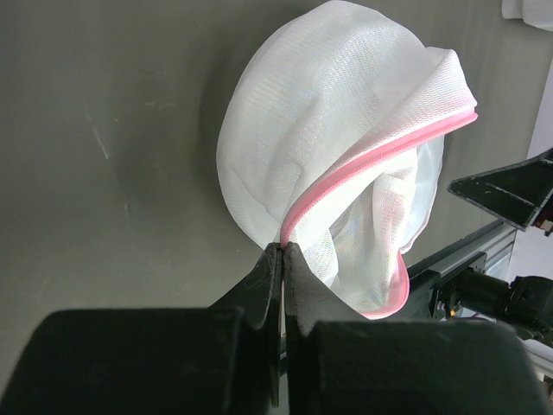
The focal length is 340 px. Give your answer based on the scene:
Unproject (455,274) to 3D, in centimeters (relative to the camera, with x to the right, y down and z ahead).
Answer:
(27.3, 10.4, 52.4)

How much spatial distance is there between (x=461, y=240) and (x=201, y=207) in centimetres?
47.5

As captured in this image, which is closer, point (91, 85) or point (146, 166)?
point (91, 85)

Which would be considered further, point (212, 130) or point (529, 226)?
point (529, 226)

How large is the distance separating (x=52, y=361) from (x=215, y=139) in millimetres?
173

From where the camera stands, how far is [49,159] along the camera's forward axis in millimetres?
144

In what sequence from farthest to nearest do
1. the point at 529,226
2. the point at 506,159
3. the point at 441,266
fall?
the point at 506,159
the point at 441,266
the point at 529,226

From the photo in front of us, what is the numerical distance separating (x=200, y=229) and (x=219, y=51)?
0.102 metres

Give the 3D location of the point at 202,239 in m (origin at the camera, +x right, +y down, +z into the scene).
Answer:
(-0.048, 0.020, 0.207)

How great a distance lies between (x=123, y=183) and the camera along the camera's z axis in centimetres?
16.7

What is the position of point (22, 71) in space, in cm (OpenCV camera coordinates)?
(-10.1, -5.4, 13.1)

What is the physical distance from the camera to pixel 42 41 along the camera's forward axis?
133 millimetres

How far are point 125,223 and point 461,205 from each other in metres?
0.471

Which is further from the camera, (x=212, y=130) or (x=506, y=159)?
(x=506, y=159)

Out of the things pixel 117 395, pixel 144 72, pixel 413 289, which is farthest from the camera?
pixel 413 289

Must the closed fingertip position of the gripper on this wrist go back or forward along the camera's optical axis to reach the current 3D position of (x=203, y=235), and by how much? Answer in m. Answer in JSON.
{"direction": "forward", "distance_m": 0.058}

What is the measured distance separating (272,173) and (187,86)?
0.210 feet

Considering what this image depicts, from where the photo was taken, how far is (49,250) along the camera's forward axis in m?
0.153

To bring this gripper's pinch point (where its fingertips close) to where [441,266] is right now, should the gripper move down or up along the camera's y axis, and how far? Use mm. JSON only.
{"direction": "down", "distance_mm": 68}

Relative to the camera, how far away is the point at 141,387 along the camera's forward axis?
0.030 metres

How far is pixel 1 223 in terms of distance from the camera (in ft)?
0.455

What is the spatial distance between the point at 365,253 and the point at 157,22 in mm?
161

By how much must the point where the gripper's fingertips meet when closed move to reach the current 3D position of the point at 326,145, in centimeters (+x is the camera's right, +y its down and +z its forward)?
(2.0, -4.9, 1.1)

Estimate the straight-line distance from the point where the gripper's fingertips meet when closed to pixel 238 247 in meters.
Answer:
0.085

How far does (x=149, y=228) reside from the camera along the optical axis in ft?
0.600

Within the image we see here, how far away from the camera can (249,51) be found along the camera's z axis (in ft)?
0.640

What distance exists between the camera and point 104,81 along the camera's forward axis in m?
0.150
